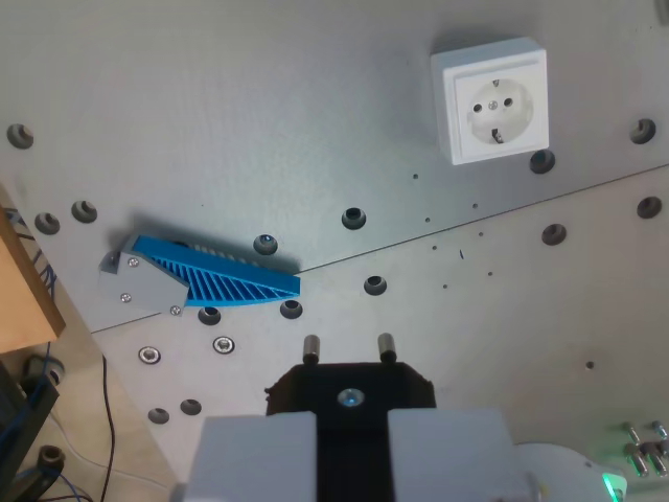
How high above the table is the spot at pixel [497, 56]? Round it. about 0.04 meters
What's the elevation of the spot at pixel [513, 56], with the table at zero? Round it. about 0.05 meters
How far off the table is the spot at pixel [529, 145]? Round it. about 0.05 meters
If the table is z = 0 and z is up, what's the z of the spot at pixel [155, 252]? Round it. about 0.03 meters
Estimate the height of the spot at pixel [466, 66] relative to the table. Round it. about 0.05 meters
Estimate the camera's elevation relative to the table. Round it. about 0.43 meters
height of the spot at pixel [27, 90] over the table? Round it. about 0.00 meters
